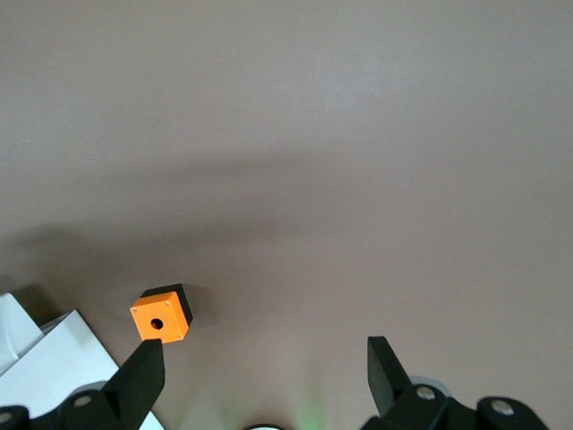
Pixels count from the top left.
How much farther off is the point at (346,152) than the point at (383,382)?
Depth difference is 438 mm.
If I'm looking through this camera, how far away is the point at (546,194)?
574 mm or so.
Looking at this photo, what's the depth of the point at (112,175)?
It's 579 mm away.
how far away is the point at (467,167) from the camera in this shot
Depth: 565 mm.
Say the depth of the point at (278,200).
The camera is 586 mm from the point at (278,200).
What's the depth to the point at (513,256)?
Somewhere near 606 mm.
